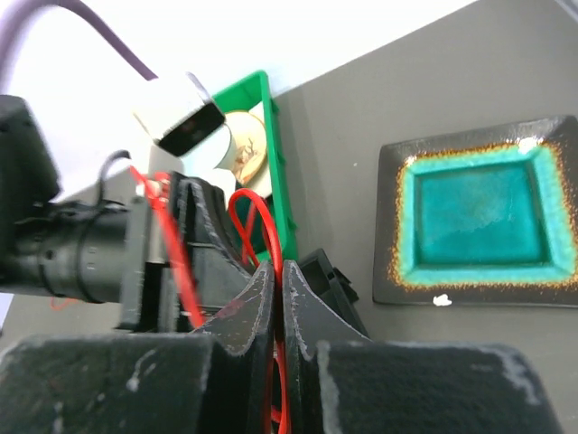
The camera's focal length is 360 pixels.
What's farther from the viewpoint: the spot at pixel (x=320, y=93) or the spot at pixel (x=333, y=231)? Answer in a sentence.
Between the spot at pixel (x=320, y=93) and the spot at pixel (x=333, y=231), the greater distance from the camera belongs to the spot at pixel (x=320, y=93).
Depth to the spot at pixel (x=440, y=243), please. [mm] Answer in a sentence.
Measured from the camera, the spot at pixel (x=440, y=243) is 384 mm away.
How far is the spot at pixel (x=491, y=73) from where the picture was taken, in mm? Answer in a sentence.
From the viewpoint of this photo, the spot at pixel (x=491, y=73) is 472 mm away.
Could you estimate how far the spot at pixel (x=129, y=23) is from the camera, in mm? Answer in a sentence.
The range from the camera to the spot at pixel (x=129, y=23) is 574 mm.
